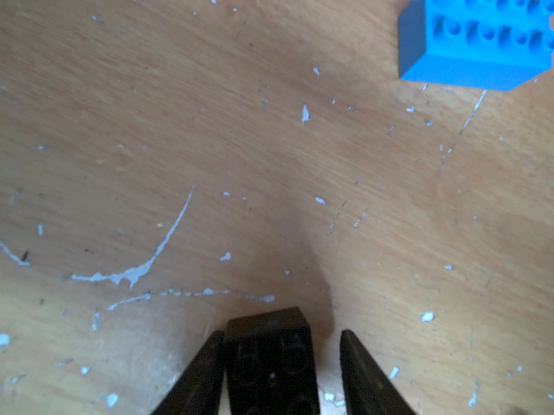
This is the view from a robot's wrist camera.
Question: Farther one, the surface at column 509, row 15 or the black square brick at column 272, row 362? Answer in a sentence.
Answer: The surface at column 509, row 15 is further away.

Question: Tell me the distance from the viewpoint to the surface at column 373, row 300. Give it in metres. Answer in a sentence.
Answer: I'd say 0.107 metres.

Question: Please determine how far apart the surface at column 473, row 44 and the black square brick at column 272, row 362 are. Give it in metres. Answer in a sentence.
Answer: That's roughly 0.143 metres.

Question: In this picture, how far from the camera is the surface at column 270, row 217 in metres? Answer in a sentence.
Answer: It's 0.103 metres away.

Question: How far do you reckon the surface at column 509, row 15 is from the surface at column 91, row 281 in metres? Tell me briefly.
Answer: Straight line: 0.206 metres.

